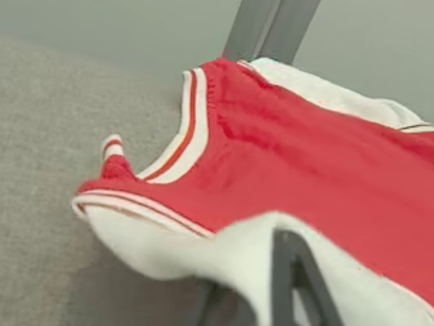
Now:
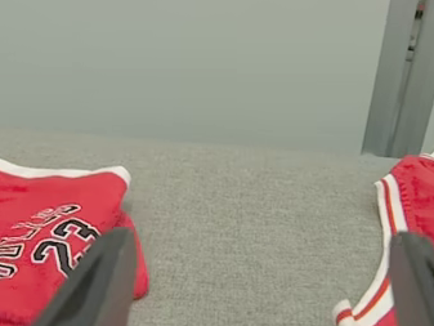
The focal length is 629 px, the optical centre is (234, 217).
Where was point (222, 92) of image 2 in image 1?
out of view
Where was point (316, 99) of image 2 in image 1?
[169, 12]
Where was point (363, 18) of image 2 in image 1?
out of view
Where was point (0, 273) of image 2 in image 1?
out of view
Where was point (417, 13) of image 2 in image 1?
out of view
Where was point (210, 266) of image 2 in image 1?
out of view
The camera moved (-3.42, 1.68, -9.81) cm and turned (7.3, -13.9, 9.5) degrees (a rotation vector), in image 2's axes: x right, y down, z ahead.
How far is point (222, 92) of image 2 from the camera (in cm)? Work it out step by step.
Match in image 1: out of view, so can't triangulate
Depth ~ 75.3 cm
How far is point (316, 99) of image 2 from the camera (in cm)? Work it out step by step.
Match in image 1: (169, 12)
Lens distortion: small
Corrected for the turn = (169, 12) rotated by (-7.3, 13.9, -9.5) degrees = (296, 98)
Shift in x = 296 - 316 = -20 px
Pixels from centre = 296 - 234 = 62 px
Depth = (focal length * move right - pixels from centre * move ahead) / shift = (629 * (-3.42) - 62 * (-9.81)) / (-20) = (-2151.18 - (-608.22)) / (-20) = -1542.96 / (-20) = 77.1 cm
